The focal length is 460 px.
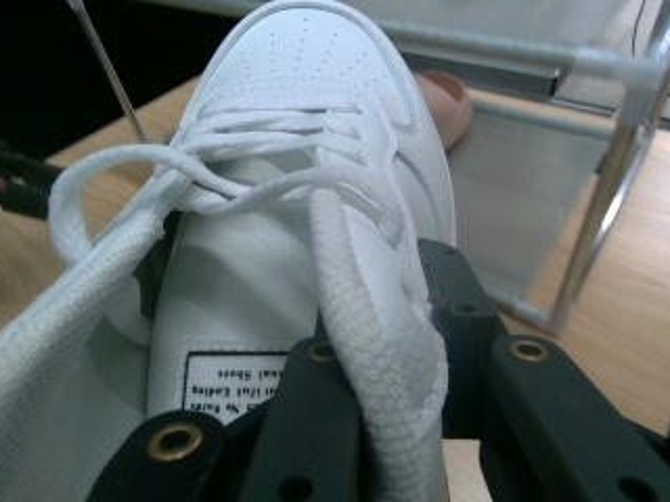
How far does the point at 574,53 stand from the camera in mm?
192

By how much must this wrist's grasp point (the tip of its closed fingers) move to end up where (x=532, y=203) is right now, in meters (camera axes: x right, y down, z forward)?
(0.162, -0.049, 0.287)

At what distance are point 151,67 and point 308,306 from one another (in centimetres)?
129.3

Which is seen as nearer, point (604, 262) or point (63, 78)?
point (604, 262)

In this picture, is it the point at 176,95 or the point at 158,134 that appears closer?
the point at 158,134

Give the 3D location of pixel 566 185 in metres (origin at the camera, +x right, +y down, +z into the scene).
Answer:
(0.215, -0.061, 0.409)

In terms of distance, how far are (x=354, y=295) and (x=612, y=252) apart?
0.36 metres

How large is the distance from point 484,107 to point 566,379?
507 millimetres

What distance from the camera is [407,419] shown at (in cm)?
6.4

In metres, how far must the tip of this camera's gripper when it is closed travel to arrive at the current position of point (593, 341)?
0.26

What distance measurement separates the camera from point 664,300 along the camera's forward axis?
1.034 ft

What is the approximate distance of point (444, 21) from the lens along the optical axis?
0.785ft

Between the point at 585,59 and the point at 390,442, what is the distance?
0.20 meters

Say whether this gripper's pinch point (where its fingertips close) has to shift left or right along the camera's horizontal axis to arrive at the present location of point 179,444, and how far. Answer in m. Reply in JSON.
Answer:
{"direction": "left", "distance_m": 0.036}

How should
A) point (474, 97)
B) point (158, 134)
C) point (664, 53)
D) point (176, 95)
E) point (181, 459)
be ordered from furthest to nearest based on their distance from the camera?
1. point (176, 95)
2. point (158, 134)
3. point (474, 97)
4. point (664, 53)
5. point (181, 459)

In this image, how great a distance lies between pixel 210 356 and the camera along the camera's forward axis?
0.326ft

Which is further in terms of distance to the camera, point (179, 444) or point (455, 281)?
point (455, 281)

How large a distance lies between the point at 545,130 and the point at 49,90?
1.18 metres

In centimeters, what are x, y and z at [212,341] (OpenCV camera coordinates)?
(-2.7, 2.0, 10.1)

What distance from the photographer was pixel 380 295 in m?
0.07

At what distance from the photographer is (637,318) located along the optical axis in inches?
12.13

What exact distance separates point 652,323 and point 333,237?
321mm

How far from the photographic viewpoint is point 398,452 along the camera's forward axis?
6.2cm

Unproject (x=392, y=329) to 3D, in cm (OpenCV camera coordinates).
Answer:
(0.9, 1.2, 7.1)

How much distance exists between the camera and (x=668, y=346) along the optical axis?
29.1 centimetres

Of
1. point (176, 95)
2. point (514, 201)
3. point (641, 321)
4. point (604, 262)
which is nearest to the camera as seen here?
point (641, 321)

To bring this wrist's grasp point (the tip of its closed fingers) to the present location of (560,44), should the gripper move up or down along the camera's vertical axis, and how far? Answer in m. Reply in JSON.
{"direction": "up", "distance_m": 0.099}
